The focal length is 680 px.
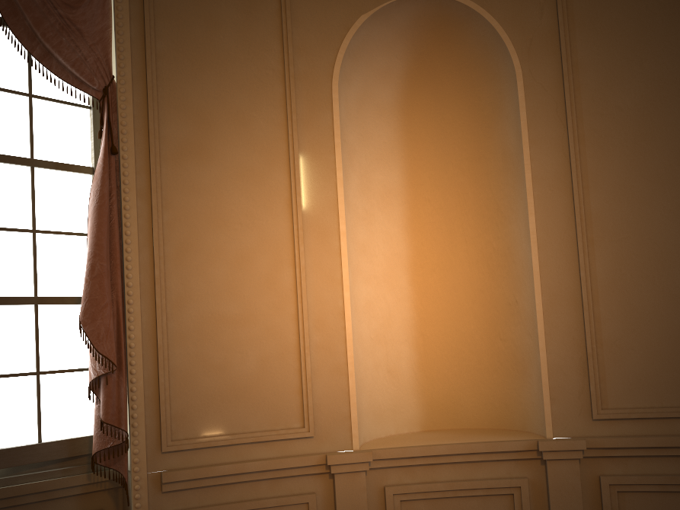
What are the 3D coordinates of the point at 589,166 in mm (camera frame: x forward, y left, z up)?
(3274, -1213, 430)

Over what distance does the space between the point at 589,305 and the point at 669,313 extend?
36cm

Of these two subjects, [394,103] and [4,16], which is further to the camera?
[394,103]

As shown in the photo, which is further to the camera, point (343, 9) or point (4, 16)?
point (343, 9)

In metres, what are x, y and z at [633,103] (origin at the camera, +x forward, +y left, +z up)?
(3.24, -1.41, 0.72)

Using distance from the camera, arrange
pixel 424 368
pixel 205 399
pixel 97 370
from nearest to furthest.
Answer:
pixel 97 370 → pixel 205 399 → pixel 424 368

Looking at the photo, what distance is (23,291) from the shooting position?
9.80 ft

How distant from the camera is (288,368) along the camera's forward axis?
3.21 metres

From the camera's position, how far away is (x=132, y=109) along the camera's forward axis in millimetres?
3161

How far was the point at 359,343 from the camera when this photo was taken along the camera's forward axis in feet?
11.4

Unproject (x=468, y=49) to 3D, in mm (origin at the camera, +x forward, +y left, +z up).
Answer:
(3696, -697, 1113)

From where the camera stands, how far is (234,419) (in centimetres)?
312

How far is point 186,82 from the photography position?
327cm

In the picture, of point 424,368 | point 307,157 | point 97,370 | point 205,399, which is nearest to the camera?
point 97,370

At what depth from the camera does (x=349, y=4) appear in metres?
3.48

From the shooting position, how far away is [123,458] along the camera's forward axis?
2.96m

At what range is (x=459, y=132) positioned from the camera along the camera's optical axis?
381cm

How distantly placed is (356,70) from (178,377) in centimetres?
186

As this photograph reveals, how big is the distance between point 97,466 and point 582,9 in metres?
3.15

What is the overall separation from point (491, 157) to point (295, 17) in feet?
4.12

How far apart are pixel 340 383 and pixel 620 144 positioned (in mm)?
1771

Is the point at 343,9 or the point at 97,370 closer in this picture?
the point at 97,370

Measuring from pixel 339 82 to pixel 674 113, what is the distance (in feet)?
5.32
